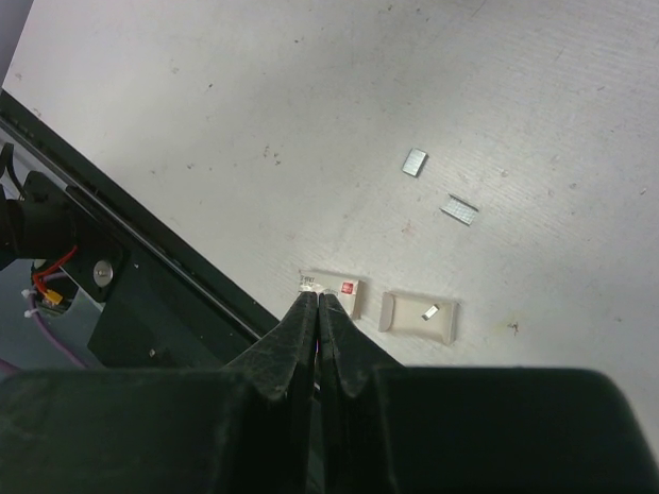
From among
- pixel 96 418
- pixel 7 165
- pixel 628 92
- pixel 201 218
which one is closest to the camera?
pixel 96 418

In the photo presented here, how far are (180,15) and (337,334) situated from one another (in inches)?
17.52

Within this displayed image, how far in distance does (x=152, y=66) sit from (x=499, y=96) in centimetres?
35.1

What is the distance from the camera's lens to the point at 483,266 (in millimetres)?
294

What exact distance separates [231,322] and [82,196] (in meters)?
0.25

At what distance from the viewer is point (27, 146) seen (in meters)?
0.53

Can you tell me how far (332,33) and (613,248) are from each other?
26.9 centimetres

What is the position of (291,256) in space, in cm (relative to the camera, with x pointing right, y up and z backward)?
(-3.2, -0.8, -35.9)

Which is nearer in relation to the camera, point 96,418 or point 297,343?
point 96,418

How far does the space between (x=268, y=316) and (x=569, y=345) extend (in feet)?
0.76

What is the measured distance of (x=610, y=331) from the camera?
0.26 meters

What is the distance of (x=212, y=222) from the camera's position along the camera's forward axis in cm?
39.7

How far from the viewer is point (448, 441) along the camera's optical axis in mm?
30

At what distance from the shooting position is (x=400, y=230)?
0.32 metres

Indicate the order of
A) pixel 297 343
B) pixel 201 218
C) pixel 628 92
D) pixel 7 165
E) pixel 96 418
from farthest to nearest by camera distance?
pixel 7 165, pixel 201 218, pixel 628 92, pixel 297 343, pixel 96 418

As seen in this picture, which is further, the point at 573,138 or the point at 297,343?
the point at 573,138

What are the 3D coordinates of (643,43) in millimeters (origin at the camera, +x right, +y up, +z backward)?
(196, 127, -261)

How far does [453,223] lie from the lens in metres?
0.30

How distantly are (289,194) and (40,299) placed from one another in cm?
35.8

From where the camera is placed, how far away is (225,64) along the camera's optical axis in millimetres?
398

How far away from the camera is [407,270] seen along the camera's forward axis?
31.6 centimetres

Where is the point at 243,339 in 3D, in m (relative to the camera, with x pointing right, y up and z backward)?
(-0.078, -0.084, -0.379)

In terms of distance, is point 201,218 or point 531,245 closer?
point 531,245
